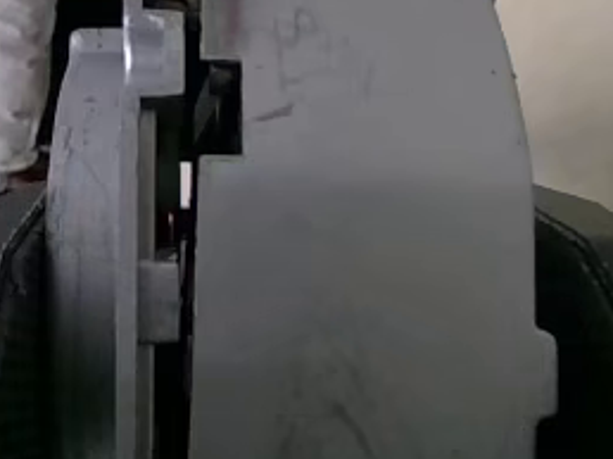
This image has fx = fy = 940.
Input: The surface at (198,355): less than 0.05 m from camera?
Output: No.
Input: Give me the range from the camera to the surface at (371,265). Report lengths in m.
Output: 0.073 m.
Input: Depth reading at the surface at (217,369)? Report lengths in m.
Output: 0.070 m.
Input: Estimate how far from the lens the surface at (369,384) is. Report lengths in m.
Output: 0.072 m.
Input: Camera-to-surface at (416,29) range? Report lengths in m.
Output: 0.083 m.
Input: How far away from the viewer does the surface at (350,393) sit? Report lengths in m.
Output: 0.072 m.
